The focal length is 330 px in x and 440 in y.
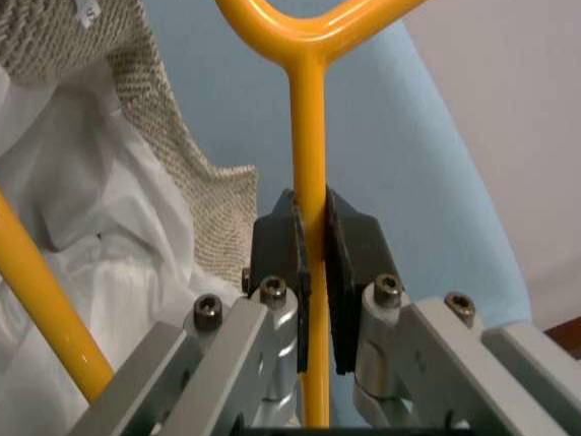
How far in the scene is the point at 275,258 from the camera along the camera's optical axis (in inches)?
3.90

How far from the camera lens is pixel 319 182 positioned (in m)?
0.12

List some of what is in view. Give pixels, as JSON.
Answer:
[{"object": "orange hanger", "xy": [308, 102]}]

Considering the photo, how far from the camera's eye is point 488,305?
575 millimetres

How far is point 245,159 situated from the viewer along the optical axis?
1.813 ft

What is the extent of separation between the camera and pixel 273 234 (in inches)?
4.27

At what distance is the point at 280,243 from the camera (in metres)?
0.10

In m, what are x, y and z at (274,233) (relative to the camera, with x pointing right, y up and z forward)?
(-0.005, -0.004, 0.109)

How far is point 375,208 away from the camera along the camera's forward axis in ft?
1.81

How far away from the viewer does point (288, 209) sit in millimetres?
119
